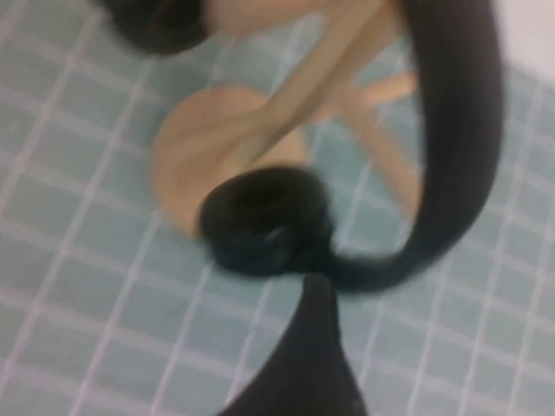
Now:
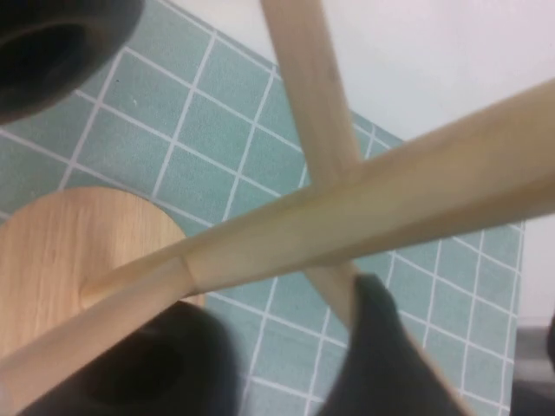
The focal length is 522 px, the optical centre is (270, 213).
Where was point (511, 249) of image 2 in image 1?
out of view
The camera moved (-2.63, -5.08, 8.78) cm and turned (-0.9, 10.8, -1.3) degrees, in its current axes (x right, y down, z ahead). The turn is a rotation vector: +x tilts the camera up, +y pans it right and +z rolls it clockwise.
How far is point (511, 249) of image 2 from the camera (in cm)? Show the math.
Same point in image 1: out of view, so can't triangulate
Depth by eye ≈ 50.5 cm
